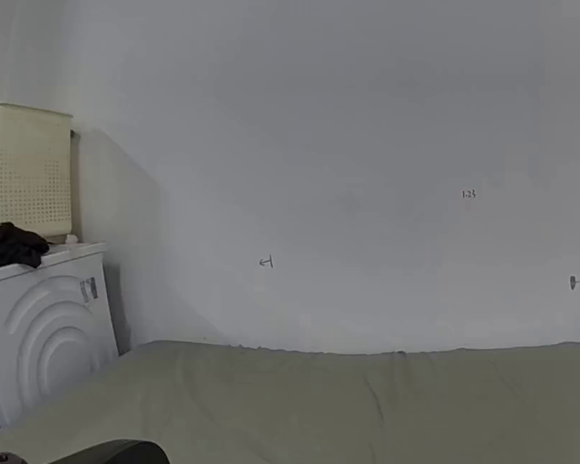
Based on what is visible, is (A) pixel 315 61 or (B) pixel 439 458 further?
(A) pixel 315 61

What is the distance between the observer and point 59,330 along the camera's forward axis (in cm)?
116.3

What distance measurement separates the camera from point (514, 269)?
3.584 ft

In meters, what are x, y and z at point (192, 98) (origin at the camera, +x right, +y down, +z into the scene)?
(-0.358, -0.461, 1.385)

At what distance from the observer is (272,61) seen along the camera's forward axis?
1282 millimetres

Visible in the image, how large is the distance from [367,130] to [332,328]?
638mm

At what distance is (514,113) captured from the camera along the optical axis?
1054 millimetres

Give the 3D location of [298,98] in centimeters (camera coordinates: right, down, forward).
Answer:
(1.4, -42.3, 126.4)

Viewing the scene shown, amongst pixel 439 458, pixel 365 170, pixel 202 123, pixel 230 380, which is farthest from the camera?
pixel 202 123

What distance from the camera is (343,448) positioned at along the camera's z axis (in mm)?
683

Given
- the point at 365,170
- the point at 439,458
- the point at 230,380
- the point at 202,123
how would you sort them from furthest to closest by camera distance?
the point at 202,123, the point at 365,170, the point at 230,380, the point at 439,458

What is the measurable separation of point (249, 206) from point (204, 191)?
0.585ft

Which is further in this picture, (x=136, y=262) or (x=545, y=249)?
(x=136, y=262)

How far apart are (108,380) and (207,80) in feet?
3.277

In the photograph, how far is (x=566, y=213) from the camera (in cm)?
102.6

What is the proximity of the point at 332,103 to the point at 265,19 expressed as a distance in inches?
15.67

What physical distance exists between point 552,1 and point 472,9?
10.83 inches

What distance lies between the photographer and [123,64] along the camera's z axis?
147.9 cm

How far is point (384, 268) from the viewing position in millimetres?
1220

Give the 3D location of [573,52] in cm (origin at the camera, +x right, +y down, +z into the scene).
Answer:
(84.5, -59.0, 96.9)

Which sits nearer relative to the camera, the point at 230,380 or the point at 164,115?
the point at 230,380

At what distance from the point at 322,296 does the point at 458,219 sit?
19.40 inches

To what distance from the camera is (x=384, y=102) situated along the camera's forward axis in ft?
3.866
